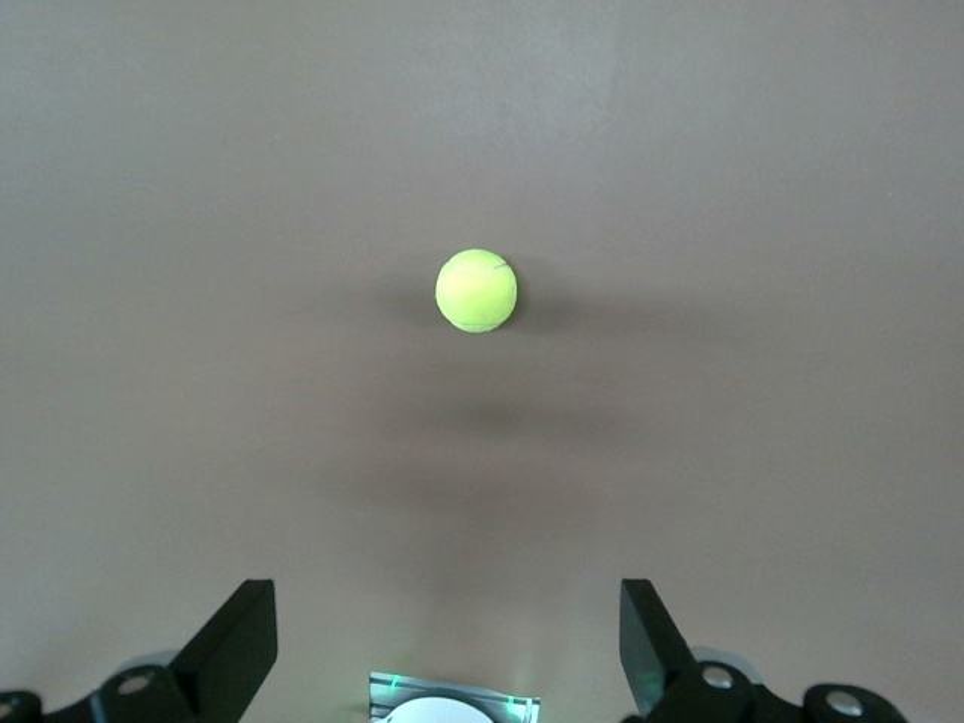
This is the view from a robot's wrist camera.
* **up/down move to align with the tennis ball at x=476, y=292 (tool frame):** up 9 cm
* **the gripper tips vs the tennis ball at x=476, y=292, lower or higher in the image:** lower
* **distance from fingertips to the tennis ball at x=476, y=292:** 32 cm
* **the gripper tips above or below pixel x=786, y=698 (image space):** above
